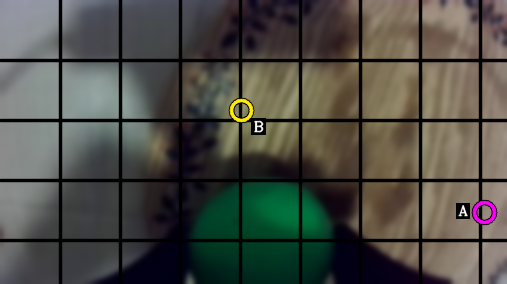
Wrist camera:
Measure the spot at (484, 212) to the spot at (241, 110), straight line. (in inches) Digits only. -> 7.9
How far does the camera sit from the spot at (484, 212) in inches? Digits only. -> 6.7
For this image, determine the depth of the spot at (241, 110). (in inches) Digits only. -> 5.9
